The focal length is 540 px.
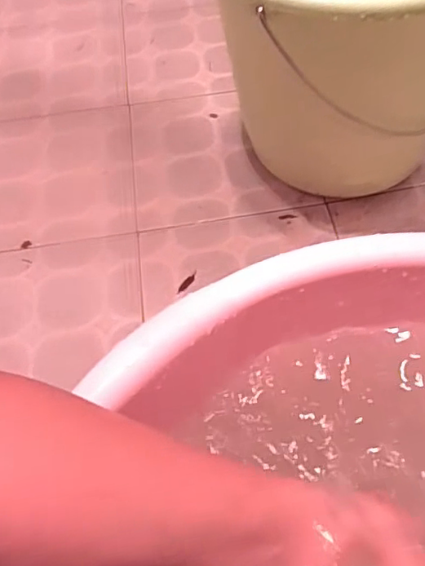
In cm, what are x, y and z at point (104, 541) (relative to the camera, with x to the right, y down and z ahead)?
(-5.1, 12.3, 27.4)

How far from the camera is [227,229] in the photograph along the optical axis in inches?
26.95

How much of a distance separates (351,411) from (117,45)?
29.90 inches

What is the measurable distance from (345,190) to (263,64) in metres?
0.212

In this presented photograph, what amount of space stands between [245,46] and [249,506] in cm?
40.5

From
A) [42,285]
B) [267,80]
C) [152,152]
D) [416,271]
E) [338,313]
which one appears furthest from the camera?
[152,152]

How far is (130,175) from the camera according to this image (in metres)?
0.742

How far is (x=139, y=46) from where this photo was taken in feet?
2.942

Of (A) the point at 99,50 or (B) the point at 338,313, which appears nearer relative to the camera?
(B) the point at 338,313

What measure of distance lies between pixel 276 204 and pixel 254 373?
31.6 cm

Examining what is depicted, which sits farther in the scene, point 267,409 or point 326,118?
point 326,118

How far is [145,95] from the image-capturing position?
0.832 meters

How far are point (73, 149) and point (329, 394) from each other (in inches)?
20.92

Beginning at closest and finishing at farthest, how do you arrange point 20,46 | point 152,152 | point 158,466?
point 158,466 < point 152,152 < point 20,46

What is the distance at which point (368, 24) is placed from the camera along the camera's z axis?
41.5cm

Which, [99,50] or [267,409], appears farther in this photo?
[99,50]

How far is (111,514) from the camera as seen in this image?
27.6 cm

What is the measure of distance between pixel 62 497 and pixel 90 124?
0.639 meters

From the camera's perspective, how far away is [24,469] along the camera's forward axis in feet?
0.859

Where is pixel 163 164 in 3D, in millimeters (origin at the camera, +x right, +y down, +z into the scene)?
(-68, -166, 749)

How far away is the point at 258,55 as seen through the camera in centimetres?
50.6

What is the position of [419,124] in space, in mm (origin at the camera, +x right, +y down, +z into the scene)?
(216, -166, 542)

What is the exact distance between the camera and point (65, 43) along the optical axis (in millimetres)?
911
